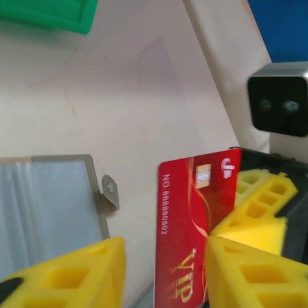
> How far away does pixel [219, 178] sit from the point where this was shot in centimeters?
approx. 12.5 centimeters
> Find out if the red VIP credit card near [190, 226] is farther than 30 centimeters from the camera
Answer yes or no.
no
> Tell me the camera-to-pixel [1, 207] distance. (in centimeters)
approx. 17.4 centimeters
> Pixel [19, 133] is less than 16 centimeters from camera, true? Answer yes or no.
no
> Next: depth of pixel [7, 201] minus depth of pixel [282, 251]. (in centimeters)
approx. 4.9 centimeters
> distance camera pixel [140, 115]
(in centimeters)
approx. 34.0 centimeters
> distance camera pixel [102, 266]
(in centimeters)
approx. 6.9 centimeters
